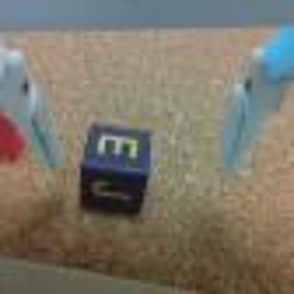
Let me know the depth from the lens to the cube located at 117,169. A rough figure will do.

19 cm

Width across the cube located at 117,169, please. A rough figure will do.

3 cm

